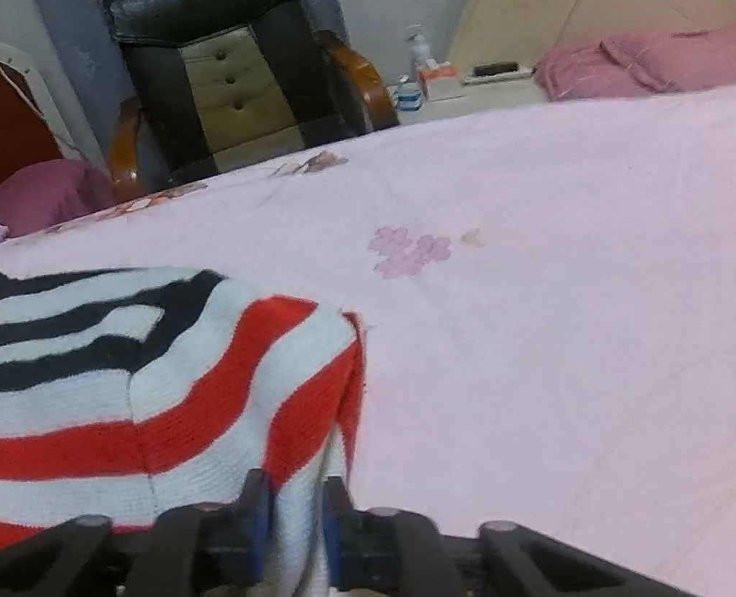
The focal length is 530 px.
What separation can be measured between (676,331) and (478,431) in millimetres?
91

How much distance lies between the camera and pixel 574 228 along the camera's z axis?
0.24m

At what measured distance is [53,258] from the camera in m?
0.32

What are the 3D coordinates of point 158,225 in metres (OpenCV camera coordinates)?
(-0.129, -0.047, 0.318)

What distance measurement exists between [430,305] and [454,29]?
137.1cm

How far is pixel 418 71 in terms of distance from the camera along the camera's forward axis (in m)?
1.32

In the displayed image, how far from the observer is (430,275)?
235 mm

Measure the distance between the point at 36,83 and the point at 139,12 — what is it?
496 mm

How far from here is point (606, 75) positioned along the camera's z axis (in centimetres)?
117.2

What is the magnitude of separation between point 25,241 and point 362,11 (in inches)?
48.35

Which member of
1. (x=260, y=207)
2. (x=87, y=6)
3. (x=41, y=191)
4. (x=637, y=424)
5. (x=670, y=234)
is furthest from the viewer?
(x=41, y=191)

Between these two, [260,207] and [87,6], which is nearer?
[260,207]

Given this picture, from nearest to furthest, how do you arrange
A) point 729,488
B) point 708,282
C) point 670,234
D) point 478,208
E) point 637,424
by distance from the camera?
point 729,488 → point 637,424 → point 708,282 → point 670,234 → point 478,208

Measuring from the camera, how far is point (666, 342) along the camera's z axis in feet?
0.60

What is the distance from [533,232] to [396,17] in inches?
51.51

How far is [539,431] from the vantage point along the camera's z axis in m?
0.17

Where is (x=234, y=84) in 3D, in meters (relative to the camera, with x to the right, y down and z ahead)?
(-0.284, -0.488, 1.131)

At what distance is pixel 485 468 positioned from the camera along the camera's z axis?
0.16 m

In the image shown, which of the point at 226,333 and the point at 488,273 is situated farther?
the point at 488,273

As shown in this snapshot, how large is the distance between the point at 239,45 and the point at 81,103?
21.40 inches

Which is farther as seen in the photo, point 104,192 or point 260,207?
point 104,192

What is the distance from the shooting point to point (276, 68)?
114.5 centimetres

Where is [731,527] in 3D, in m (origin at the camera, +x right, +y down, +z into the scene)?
(0.112, 0.063, 0.125)
